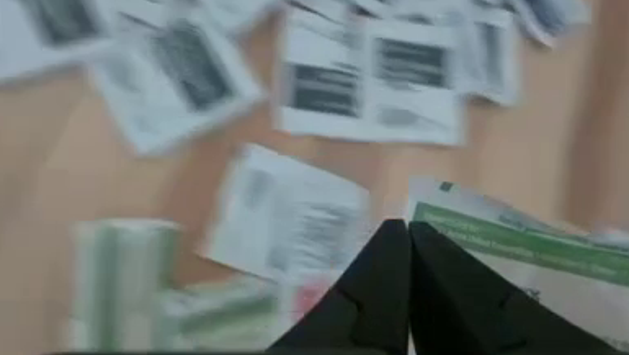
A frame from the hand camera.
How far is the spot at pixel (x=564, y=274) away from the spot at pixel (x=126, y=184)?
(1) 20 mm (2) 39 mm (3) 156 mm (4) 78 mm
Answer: 3
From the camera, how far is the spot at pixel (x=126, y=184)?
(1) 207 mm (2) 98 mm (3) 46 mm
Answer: 1
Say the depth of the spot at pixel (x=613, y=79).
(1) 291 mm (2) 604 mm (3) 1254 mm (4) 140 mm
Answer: 1
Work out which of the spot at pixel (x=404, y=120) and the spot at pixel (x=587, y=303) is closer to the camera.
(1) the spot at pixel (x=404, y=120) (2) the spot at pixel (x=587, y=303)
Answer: 2
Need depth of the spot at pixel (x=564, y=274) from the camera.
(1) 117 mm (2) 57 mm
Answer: 1
